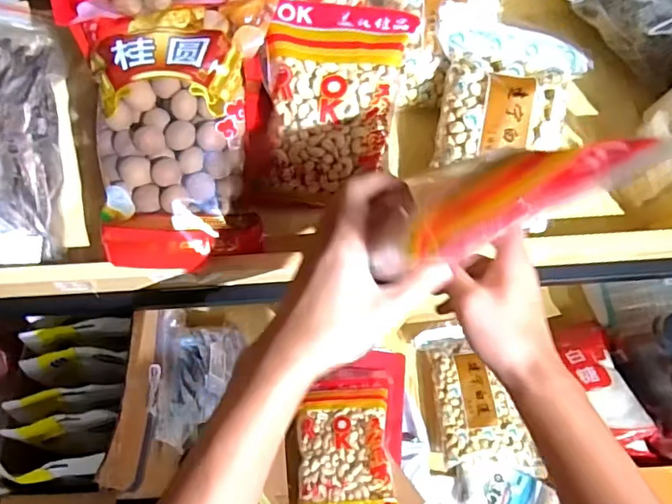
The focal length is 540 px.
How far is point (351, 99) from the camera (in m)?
0.522
